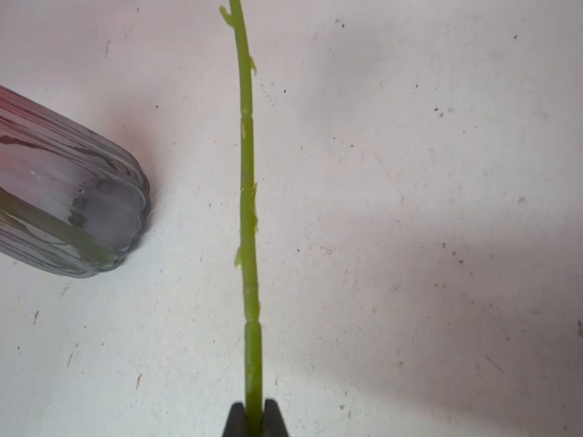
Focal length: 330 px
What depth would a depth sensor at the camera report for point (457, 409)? 0.168m
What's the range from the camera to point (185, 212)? 0.244m
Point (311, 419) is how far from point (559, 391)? 0.114m
